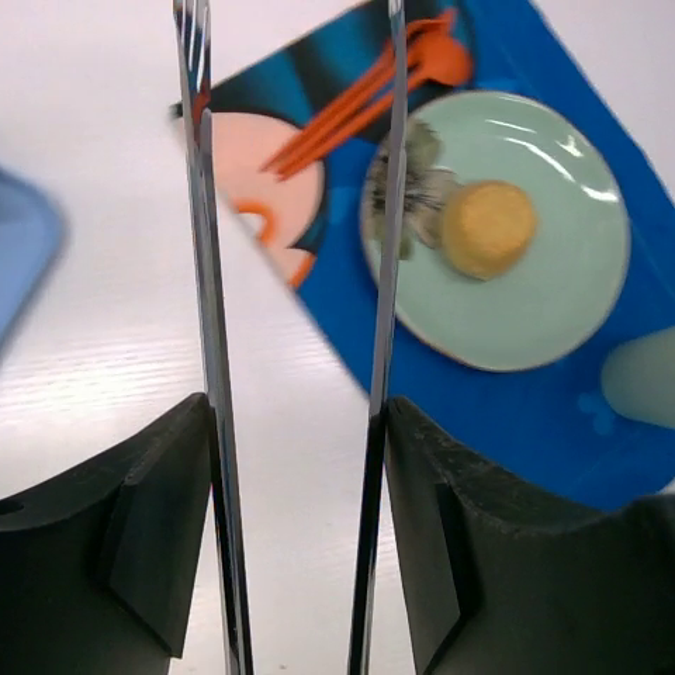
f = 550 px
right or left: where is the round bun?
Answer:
right
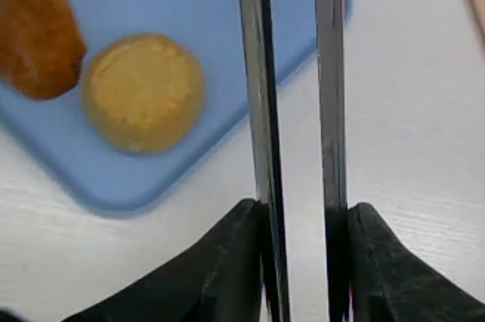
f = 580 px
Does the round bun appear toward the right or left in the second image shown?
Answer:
left
